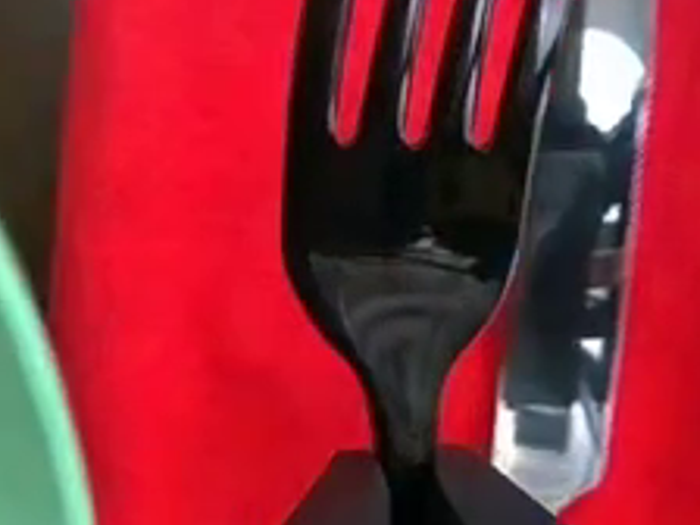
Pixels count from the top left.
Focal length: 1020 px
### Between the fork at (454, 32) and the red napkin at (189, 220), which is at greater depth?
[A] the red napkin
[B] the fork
[A]

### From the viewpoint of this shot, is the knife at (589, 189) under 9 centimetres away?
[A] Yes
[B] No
[B]

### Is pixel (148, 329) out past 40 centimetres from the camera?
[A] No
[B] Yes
[A]

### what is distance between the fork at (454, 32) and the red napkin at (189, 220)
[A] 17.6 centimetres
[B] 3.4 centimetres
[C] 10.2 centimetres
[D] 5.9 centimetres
[D]

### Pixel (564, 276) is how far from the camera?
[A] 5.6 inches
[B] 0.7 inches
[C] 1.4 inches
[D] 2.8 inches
[A]

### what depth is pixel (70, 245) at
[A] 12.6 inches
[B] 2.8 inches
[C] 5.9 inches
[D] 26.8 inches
[C]

